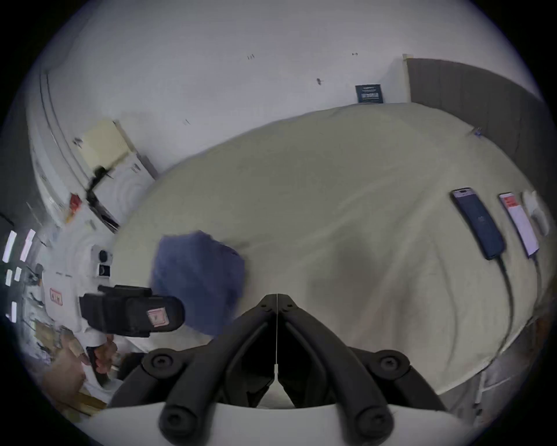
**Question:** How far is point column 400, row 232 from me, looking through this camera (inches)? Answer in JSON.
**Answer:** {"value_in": 7.9}

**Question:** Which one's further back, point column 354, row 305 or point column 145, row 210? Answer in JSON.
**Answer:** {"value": "point column 145, row 210"}

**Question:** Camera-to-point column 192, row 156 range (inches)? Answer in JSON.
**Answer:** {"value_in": 44.8}

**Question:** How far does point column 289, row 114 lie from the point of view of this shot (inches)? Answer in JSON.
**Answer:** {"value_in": 36.3}

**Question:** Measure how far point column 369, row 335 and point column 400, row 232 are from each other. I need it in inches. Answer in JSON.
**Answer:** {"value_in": 6.0}

